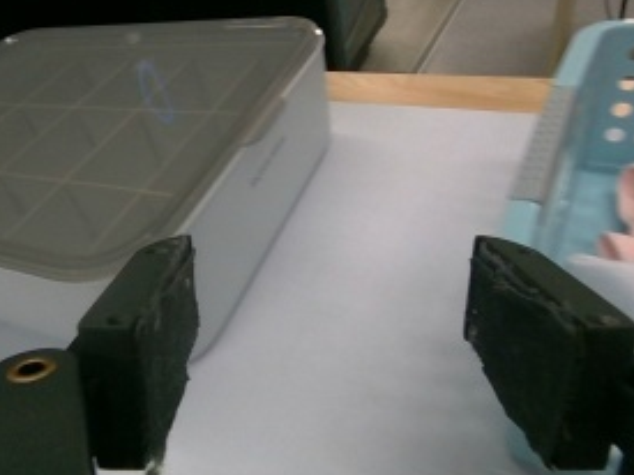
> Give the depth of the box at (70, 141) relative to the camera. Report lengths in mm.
It's about 328 mm away.
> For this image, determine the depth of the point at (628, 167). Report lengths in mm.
That's 269 mm.
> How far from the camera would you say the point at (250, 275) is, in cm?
Roughly 27.9 cm.
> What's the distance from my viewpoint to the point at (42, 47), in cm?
It's about 42.1 cm away.
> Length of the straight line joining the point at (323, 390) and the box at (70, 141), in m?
Just about 0.237 m.
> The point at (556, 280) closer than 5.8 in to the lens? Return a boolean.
True
